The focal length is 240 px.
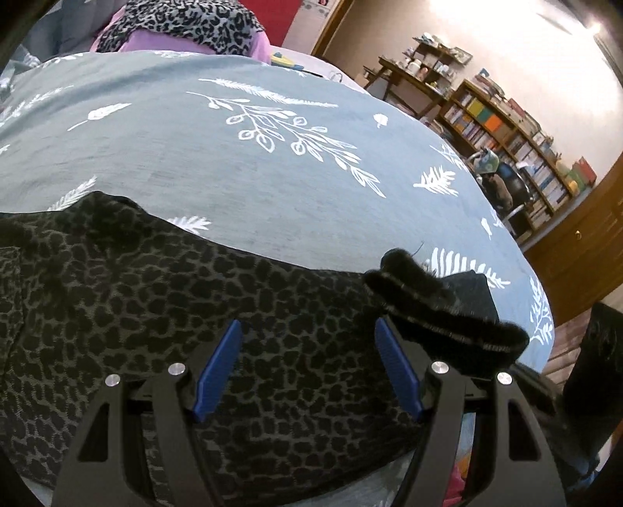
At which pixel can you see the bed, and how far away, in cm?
(233, 163), 24.1 cm

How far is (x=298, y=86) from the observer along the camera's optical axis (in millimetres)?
444

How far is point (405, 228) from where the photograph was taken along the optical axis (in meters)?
0.314

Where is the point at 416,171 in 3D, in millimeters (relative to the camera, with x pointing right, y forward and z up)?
(234, 459, 189)

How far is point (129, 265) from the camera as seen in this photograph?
0.371 feet

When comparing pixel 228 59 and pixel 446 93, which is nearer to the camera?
pixel 228 59

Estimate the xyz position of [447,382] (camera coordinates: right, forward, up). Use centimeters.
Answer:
(4.6, 6.3, -4.1)

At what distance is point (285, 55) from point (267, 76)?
1.426 meters

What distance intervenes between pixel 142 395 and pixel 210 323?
0.069 m

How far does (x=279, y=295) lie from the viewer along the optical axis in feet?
0.498

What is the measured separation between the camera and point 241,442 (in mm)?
102

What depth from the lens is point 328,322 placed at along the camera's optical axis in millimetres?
158

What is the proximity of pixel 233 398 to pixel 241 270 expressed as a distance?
7.8 centimetres

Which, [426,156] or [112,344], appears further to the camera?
[426,156]

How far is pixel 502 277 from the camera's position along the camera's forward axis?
0.384 metres

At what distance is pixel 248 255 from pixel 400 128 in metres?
0.617

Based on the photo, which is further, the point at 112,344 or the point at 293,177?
the point at 293,177

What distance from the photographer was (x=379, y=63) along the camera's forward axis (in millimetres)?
2422
